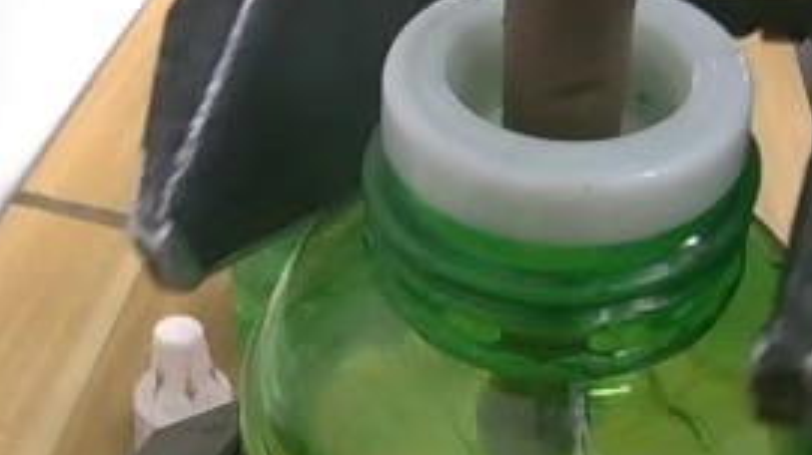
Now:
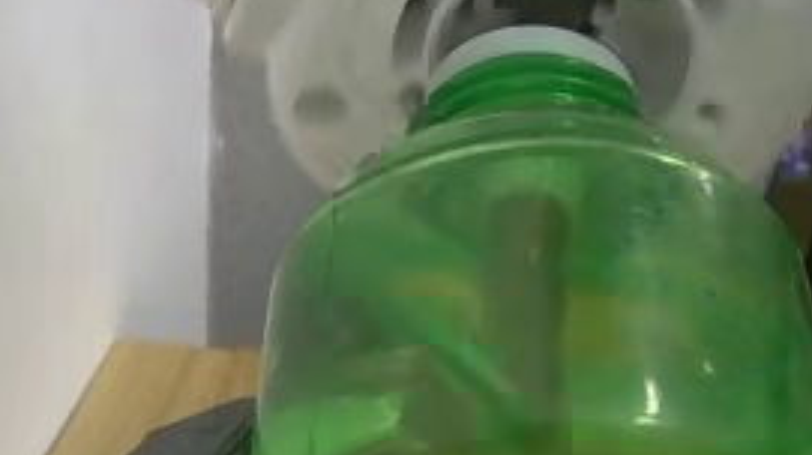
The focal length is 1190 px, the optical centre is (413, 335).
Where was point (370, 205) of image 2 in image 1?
moved
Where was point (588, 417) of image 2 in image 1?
moved
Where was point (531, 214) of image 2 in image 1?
moved
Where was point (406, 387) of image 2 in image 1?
moved
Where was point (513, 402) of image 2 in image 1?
moved
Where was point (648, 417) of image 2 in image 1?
moved
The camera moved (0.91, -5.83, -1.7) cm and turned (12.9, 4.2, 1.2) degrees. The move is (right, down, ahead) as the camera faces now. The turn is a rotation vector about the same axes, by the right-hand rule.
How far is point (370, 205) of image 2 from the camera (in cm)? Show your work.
In image 1: it moved, so can't triangulate
Estimated depth: about 8.7 cm
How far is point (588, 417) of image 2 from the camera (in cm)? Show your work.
In image 1: it moved, so can't triangulate
Estimated depth: about 7.2 cm
